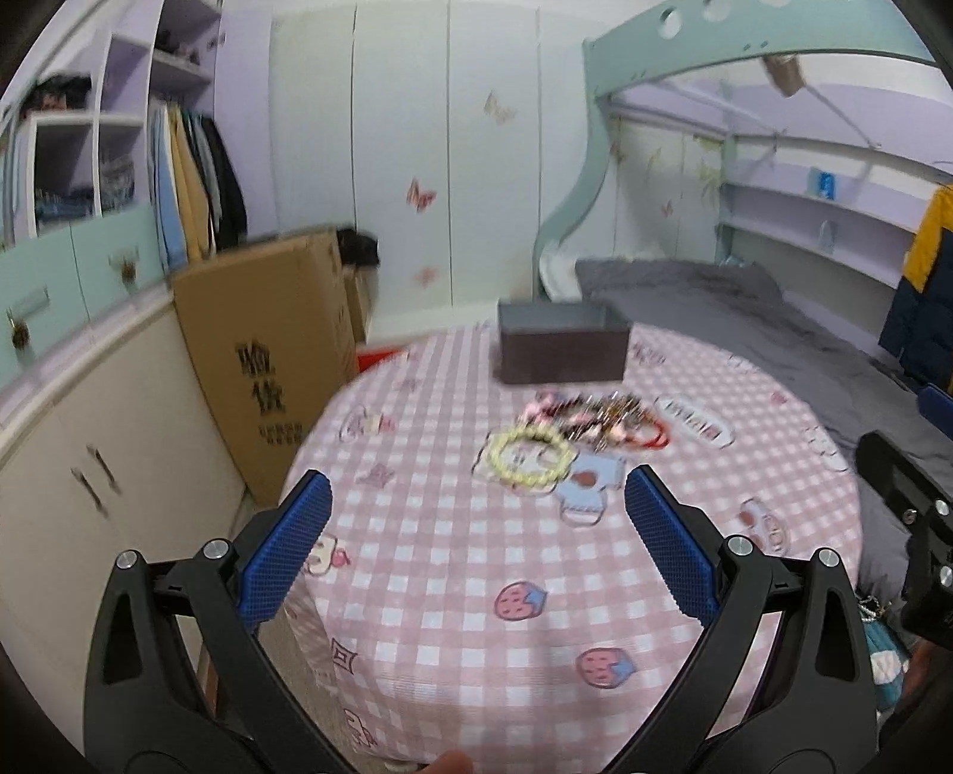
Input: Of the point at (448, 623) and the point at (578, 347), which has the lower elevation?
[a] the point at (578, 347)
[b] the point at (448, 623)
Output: [b]
